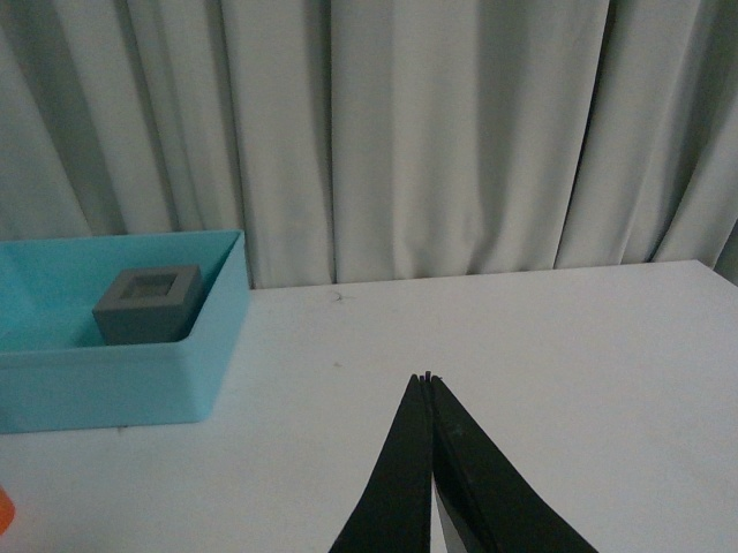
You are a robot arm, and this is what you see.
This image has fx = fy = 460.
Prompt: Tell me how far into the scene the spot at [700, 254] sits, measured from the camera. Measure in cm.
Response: 68.7 cm

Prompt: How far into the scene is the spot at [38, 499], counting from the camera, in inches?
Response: 14.9 in

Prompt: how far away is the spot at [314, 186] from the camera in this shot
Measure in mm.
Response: 586 mm

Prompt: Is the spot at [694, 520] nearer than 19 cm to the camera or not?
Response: no

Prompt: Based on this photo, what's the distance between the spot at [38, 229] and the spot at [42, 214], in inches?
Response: 0.9 in

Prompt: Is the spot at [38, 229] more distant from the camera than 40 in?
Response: no

